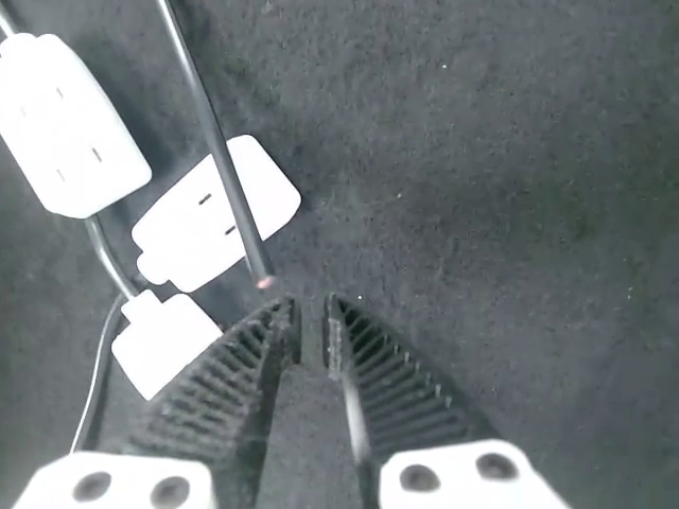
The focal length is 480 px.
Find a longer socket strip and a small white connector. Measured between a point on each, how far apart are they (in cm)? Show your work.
Longer socket strip: pixel (64, 127), depth ~ 13.9 cm
Small white connector: pixel (160, 339), depth ~ 15.9 cm
Gap across the image ~ 6.8 cm
Depth gap = 15.9 - 13.9 = 2.0 cm
Total distance = sqrt(gap across the image**2 + depth gap**2) = sqrt(6.8**2 + 2.0**2) = 7.1 cm
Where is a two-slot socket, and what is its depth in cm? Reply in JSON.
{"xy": [203, 217], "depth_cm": 14.7}
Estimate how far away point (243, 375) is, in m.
0.098
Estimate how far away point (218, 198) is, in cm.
14.6
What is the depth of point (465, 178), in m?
0.160
